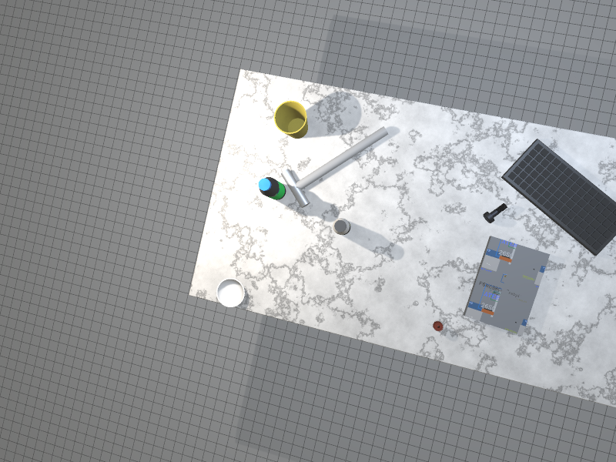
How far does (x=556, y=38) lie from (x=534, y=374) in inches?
56.15

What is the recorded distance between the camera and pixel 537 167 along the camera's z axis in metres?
1.155

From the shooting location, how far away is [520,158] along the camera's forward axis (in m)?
1.164

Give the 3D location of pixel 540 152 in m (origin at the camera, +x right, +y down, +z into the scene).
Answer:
(0.591, -0.201, 1.158)

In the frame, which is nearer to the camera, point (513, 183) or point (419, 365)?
point (513, 183)

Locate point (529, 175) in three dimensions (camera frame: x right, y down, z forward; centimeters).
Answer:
(56.3, -14.0, 115.7)

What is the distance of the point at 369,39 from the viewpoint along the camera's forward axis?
77.86 inches

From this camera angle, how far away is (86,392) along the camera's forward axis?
6.987 feet

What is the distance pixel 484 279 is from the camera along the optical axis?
1167 millimetres

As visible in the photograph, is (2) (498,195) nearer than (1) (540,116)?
Yes

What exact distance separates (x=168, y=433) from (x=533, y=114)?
2111 mm

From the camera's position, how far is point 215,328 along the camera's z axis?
2.049 m

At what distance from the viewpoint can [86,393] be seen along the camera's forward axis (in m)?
2.129

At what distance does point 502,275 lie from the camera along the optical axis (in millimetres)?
1161

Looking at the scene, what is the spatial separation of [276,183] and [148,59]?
1.355 metres

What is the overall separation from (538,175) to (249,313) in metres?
1.319

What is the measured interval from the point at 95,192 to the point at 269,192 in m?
1.351

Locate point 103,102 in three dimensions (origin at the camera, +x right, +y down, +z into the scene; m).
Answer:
(-0.964, -0.605, 2.147)

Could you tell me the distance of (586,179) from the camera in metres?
1.141

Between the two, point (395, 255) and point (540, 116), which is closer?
point (395, 255)

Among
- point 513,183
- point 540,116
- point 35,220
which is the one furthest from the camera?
point 35,220

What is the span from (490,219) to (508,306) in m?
0.224

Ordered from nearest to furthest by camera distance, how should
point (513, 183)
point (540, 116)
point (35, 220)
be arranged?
point (513, 183)
point (540, 116)
point (35, 220)
